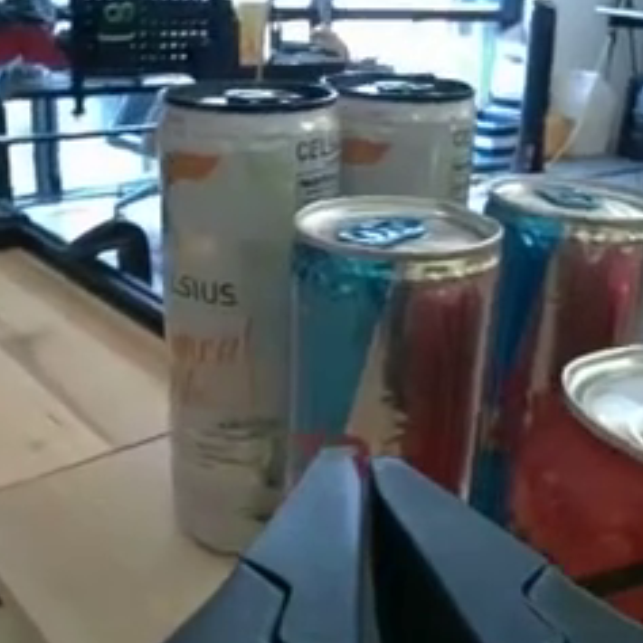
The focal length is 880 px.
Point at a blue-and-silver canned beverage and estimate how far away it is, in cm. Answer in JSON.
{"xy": [394, 253], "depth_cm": 20.7}
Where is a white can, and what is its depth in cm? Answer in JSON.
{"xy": [405, 115], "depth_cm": 28.7}
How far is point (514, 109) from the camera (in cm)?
530.9
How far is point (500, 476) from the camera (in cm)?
26.5
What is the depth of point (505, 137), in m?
5.241
